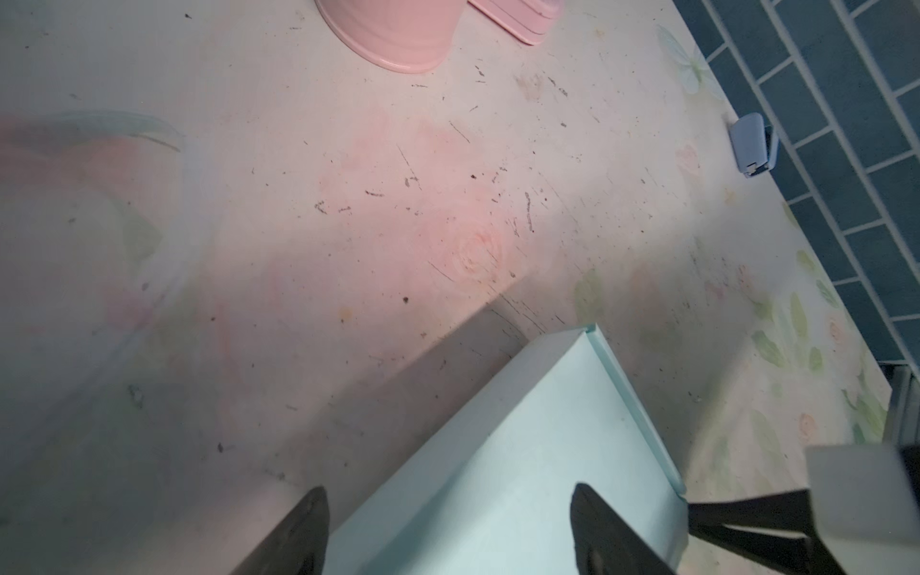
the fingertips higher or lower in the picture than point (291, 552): Higher
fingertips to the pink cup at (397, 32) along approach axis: 0.175 m
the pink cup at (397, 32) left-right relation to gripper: Left
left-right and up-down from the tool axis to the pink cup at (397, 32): 0.026 m left and 0.140 m up
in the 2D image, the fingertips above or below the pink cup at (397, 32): Below
